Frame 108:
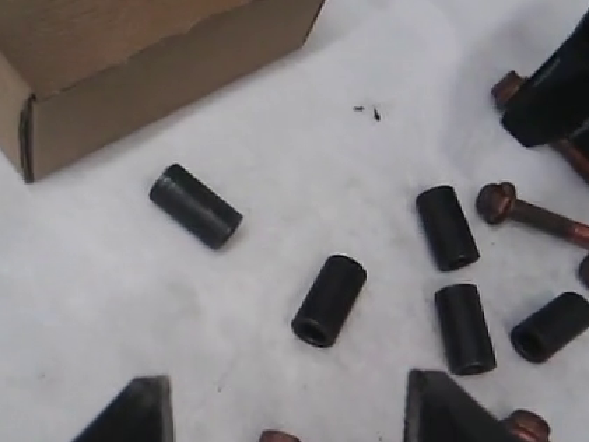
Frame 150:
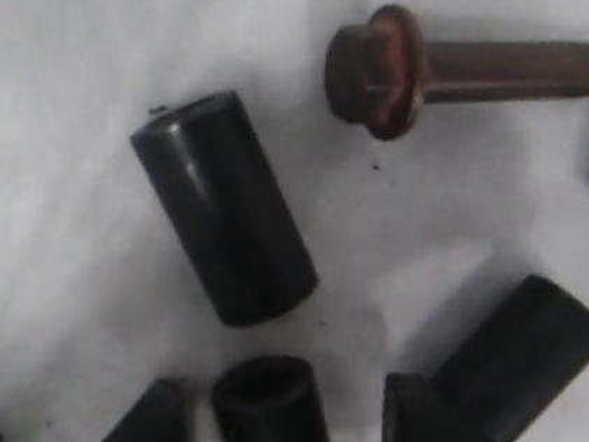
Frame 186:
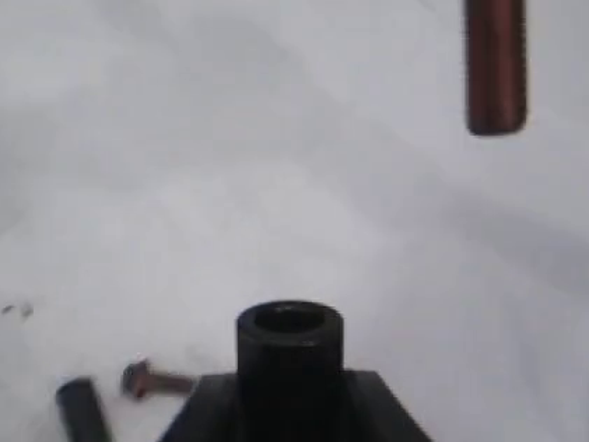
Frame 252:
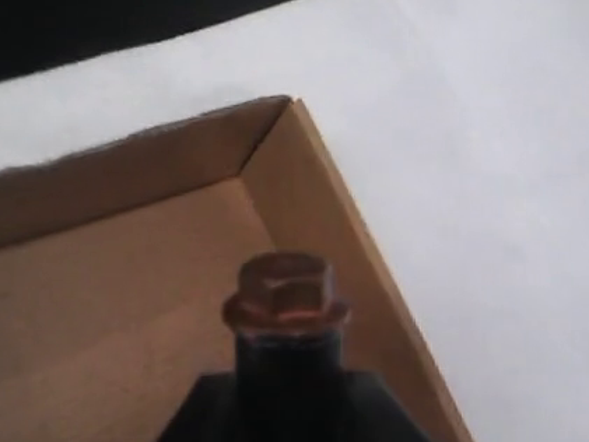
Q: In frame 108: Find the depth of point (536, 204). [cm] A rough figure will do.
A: 33 centimeters
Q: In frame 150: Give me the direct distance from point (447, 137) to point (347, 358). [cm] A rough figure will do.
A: 5 centimeters
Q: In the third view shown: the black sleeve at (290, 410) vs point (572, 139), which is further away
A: point (572, 139)
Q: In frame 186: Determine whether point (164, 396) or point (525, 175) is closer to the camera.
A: point (164, 396)
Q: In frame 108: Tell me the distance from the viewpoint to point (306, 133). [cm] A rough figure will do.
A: 30 centimeters
